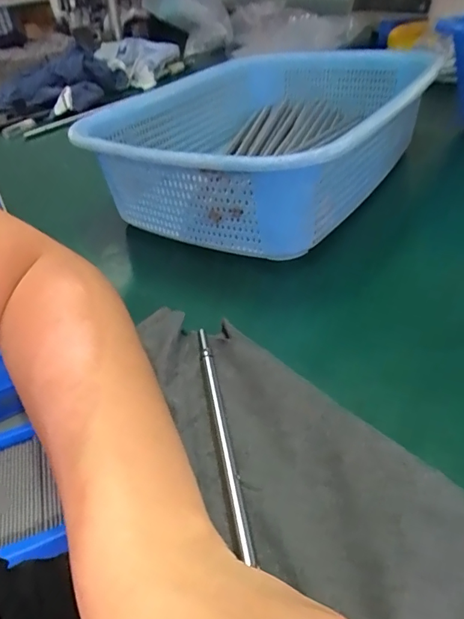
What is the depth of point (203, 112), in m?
0.39
